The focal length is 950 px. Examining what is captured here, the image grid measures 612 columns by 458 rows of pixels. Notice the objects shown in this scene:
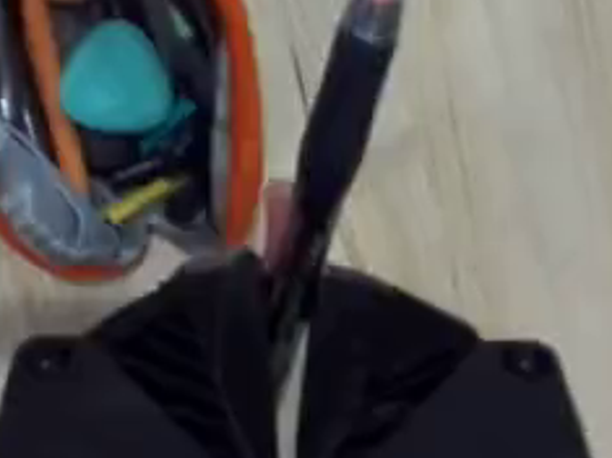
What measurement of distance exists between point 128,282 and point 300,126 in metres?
0.10

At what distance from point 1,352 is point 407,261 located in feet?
0.58

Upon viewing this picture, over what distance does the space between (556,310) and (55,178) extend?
0.24m

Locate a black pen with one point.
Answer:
[339,107]

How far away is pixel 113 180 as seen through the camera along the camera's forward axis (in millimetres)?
367

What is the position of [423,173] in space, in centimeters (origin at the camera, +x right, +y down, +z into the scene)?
(5.2, -2.5, 42.4)

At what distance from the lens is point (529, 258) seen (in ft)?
1.43

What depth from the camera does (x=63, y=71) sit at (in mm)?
349

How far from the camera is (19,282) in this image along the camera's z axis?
0.38 meters

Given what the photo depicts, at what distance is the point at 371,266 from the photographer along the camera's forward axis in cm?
41.8

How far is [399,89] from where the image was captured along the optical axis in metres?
0.42

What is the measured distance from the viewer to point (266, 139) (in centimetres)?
40.7

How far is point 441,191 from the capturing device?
42.6cm

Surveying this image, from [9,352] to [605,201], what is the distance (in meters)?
0.27

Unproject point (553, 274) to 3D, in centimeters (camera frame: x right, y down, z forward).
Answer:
(11.3, 2.1, 44.0)
